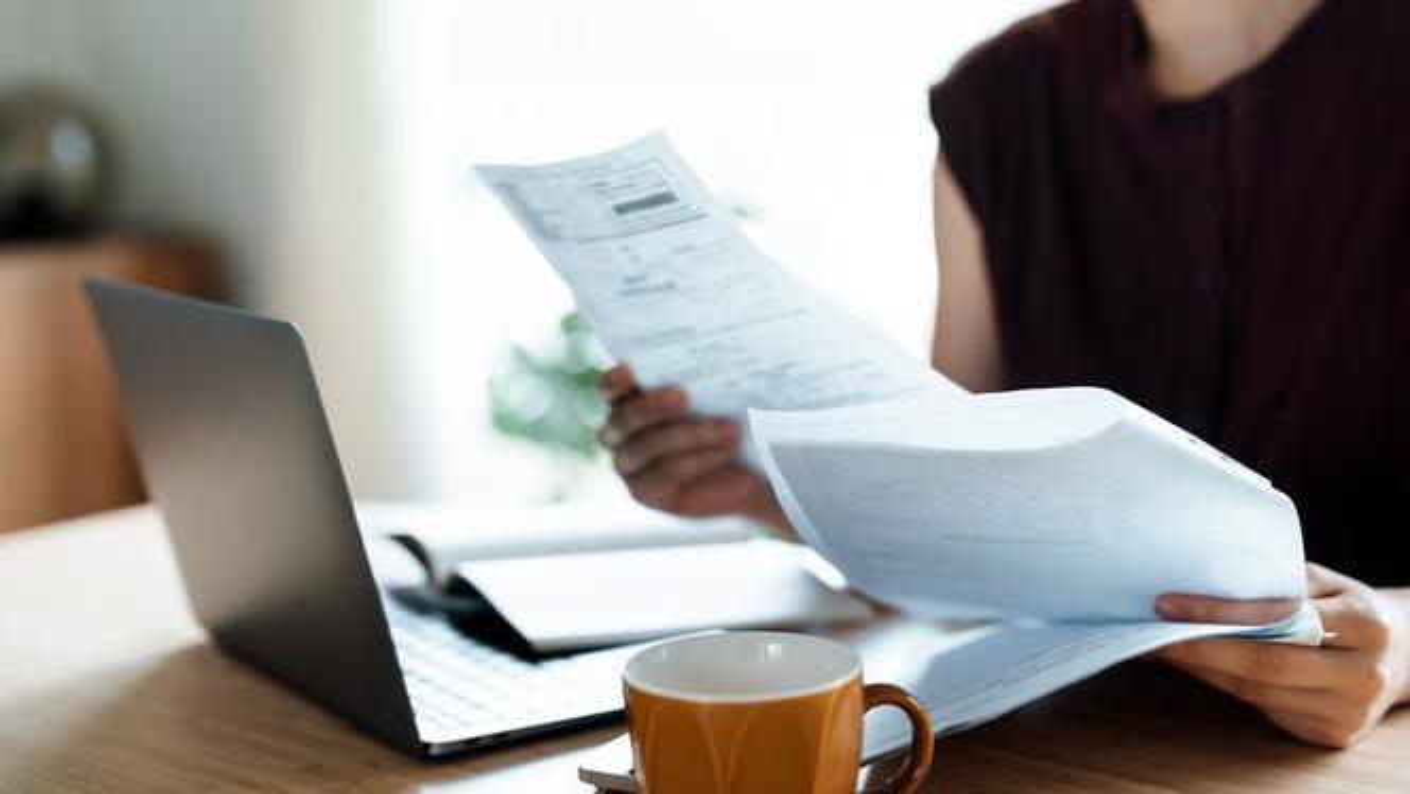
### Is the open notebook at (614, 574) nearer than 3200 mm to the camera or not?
Yes.

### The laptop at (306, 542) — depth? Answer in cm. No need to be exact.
127 cm.

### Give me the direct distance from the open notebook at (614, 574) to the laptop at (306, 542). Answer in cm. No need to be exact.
24 cm.

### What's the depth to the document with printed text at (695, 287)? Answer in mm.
1357 mm.

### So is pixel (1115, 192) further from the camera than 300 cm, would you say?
No.

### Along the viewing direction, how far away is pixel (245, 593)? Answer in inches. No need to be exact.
54 in.

